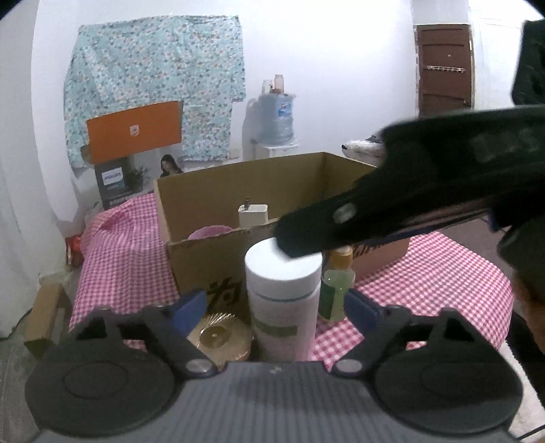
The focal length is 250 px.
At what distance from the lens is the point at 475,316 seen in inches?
8.60

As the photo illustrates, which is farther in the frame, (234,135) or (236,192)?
(234,135)

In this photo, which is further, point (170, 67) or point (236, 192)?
point (170, 67)

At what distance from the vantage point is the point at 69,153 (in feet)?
4.21

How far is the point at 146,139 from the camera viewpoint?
3.266 ft

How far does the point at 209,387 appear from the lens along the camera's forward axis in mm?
52

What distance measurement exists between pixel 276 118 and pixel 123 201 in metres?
1.20

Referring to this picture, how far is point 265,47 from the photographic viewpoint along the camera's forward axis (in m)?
1.62

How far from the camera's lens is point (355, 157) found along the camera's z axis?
85.7cm

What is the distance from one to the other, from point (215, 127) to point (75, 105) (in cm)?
109.0

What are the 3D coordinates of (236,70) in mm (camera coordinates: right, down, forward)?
(-284, -1225, 1619)

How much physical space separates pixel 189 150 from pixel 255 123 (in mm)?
550

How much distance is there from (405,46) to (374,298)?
330.0 centimetres

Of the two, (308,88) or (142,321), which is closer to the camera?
(142,321)

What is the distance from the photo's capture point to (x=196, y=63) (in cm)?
147.0

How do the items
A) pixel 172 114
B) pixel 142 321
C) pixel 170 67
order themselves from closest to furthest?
pixel 142 321 < pixel 172 114 < pixel 170 67

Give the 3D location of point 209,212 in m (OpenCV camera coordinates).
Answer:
(-0.102, -0.033, 0.398)

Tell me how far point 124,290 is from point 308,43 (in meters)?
2.29

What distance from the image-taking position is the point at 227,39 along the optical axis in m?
1.47

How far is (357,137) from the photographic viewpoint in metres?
2.36

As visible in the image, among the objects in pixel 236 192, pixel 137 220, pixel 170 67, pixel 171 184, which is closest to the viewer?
pixel 171 184

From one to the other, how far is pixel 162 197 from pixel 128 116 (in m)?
0.85

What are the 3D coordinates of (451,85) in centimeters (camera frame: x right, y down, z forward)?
(203.2, -169.2, 201.6)
